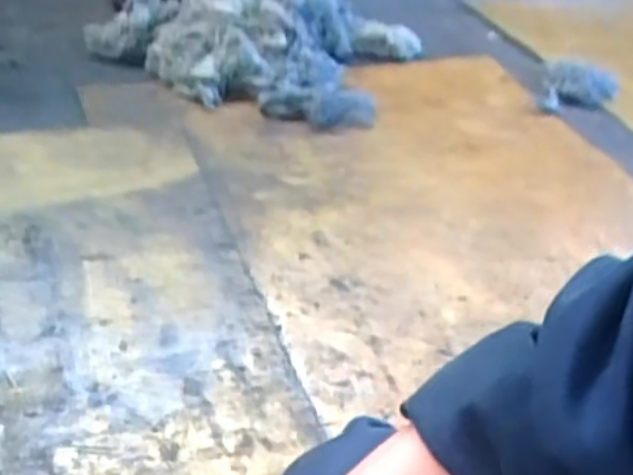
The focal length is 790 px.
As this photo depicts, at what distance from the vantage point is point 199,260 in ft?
4.19

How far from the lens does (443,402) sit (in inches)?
12.96

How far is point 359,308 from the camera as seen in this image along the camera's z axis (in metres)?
1.21

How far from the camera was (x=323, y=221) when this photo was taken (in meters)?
1.39

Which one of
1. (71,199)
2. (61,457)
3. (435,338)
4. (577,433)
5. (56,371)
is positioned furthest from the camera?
(71,199)

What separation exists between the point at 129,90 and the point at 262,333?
0.79m

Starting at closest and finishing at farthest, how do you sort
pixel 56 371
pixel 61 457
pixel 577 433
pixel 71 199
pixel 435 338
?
pixel 577 433 < pixel 61 457 < pixel 56 371 < pixel 435 338 < pixel 71 199

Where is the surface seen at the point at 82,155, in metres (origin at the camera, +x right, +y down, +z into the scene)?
(-0.440, -0.151, 1.506)

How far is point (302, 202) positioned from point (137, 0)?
767 millimetres

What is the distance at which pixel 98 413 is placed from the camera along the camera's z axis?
999 millimetres

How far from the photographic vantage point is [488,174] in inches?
60.28

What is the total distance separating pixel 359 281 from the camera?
1.26 metres

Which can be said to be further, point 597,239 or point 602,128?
point 602,128

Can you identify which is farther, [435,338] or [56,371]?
[435,338]

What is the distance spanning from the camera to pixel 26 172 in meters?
1.44

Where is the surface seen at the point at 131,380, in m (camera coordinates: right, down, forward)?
(-0.252, 0.194, 1.052)

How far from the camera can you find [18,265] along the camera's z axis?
123.7cm

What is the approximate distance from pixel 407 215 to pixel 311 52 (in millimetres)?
499

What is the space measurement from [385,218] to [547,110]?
0.48m

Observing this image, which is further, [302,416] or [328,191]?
[328,191]

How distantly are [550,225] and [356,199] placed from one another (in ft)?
1.11

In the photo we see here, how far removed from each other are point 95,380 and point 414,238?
0.61 m

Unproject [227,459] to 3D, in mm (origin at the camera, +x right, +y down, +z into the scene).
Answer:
(-110, 277, 958)
